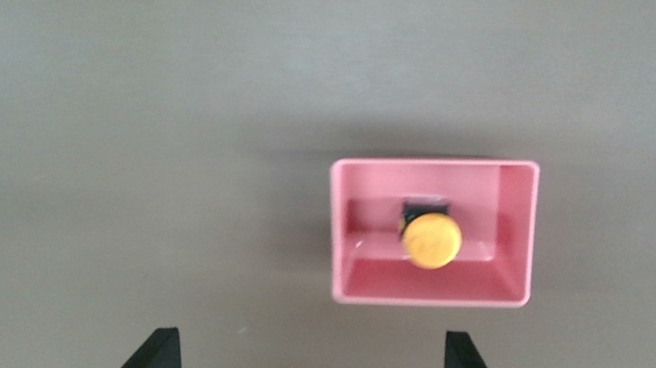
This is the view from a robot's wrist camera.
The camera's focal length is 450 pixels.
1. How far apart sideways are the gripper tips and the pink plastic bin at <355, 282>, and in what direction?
right by 2.0 centimeters
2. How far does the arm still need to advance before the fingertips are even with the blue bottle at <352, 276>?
I don't see a blue bottle.
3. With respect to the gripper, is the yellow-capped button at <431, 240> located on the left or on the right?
right
